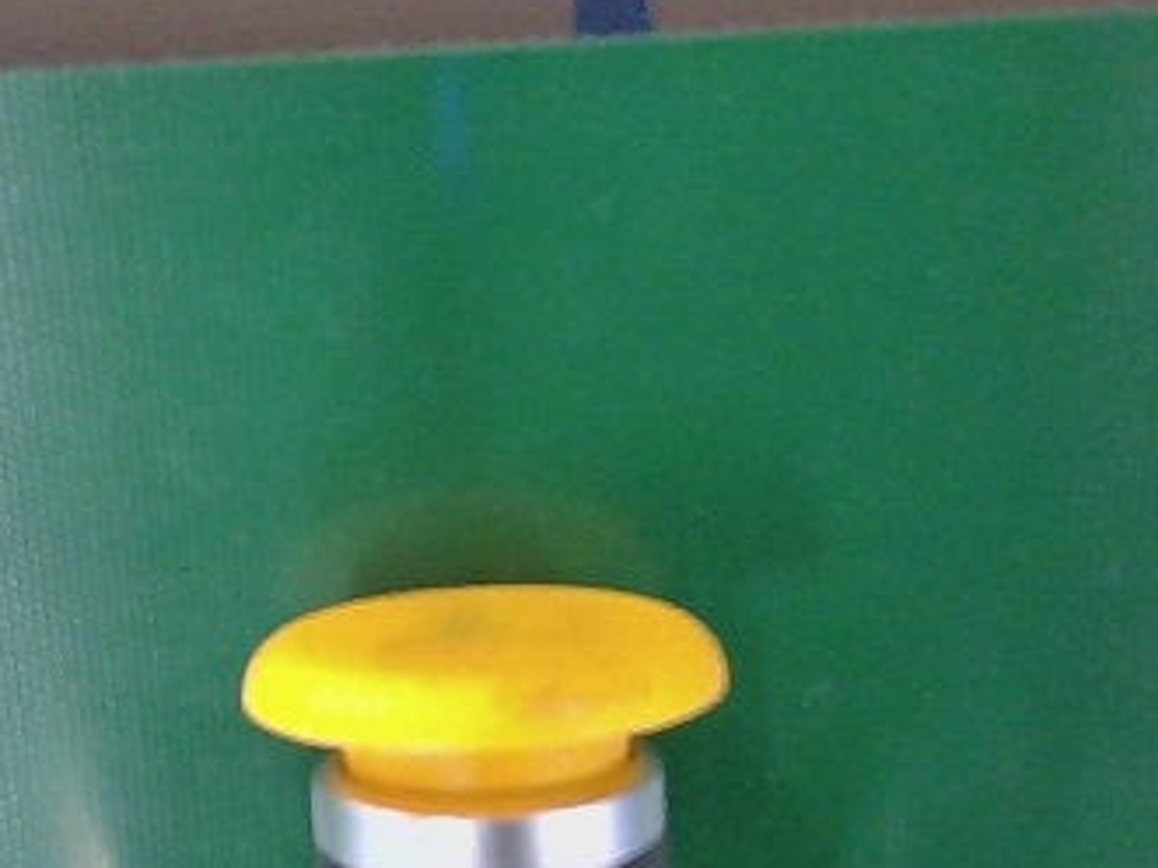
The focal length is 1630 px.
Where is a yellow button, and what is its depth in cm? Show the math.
Pixel: (456, 694)
Endpoints: (243, 696), (722, 696)
Size in pixels = 722 - 243 = 479 px
Actual size: about 4.1 cm
Depth = focal length * actual size / size in pixels = 1630 * 4.1 / 479 = 14.0 cm
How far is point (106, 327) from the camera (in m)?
0.148
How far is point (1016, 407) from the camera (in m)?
0.148
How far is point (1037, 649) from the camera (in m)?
0.152
